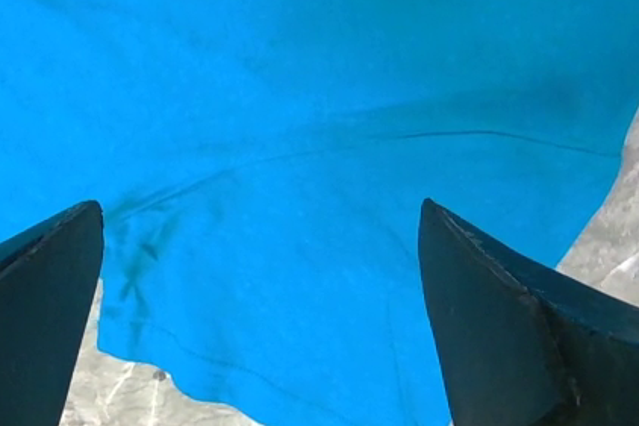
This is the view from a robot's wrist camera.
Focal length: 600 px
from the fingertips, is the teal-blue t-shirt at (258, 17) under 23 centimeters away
Yes
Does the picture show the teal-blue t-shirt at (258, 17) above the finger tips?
Yes
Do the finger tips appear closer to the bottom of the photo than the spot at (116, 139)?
Yes
